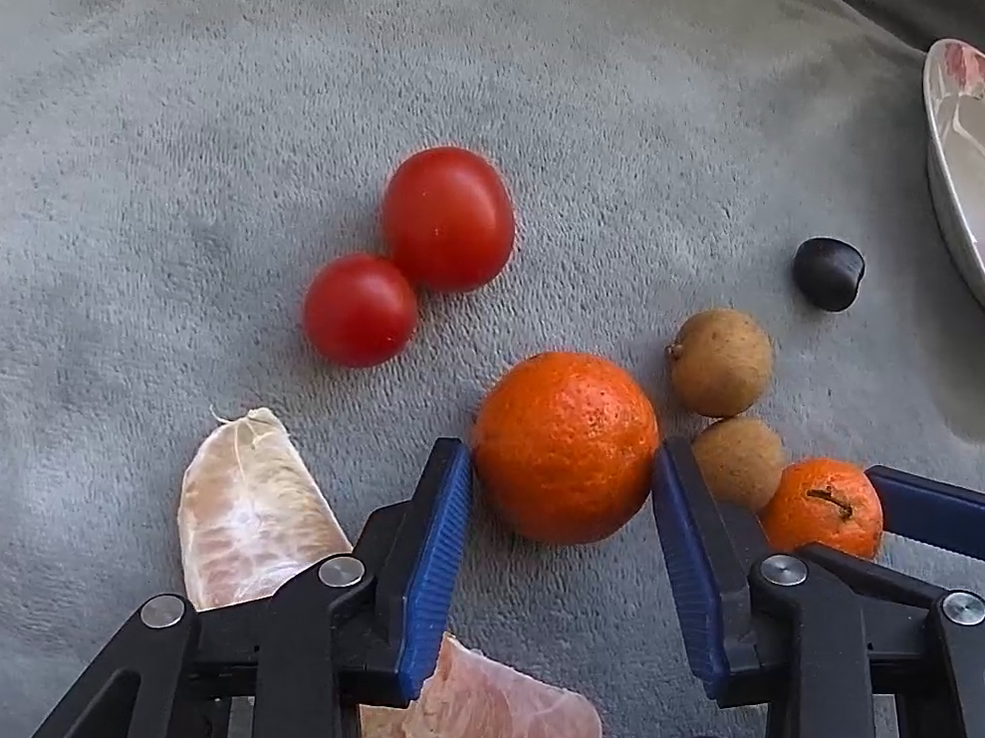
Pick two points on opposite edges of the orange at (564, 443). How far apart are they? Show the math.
Actual size ≈ 3.9 cm
Endpoints: (544, 540), (583, 353)
Size in pixels = √((583 − 544)² + (540 − 353)²) = 191 px
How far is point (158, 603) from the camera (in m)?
0.064
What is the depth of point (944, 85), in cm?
23.7
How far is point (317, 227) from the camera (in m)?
0.135
